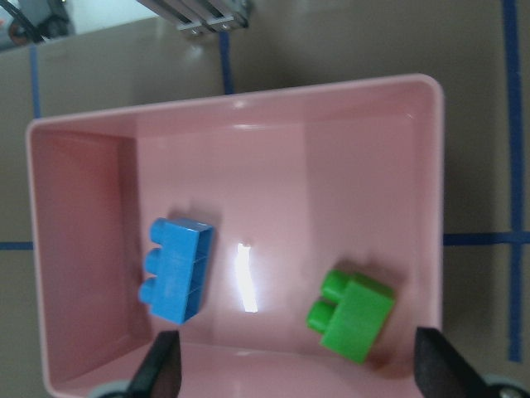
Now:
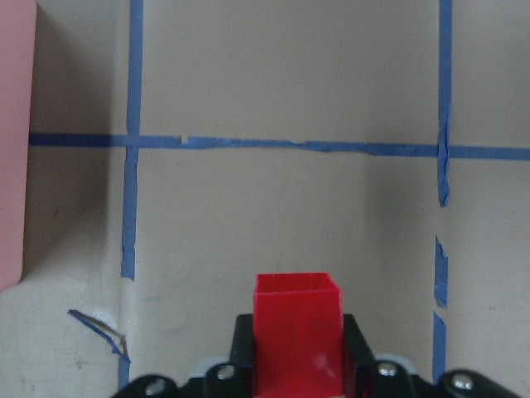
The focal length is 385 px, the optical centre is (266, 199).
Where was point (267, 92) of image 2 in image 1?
out of view
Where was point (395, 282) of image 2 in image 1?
out of view
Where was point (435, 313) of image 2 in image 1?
out of view
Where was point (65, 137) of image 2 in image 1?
[447, 236]
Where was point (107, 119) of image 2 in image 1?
[488, 219]
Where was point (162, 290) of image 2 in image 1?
out of view
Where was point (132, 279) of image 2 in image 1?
[520, 363]
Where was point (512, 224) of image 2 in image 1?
out of view
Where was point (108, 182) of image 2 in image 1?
[493, 275]
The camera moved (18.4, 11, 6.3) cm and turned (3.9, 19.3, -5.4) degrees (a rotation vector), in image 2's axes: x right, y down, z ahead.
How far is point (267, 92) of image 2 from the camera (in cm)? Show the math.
Same point in image 1: out of view, so can't triangulate
Estimated depth ≈ 29.0 cm
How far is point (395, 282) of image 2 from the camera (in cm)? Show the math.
Same point in image 1: out of view, so can't triangulate
Estimated depth ≈ 29.4 cm
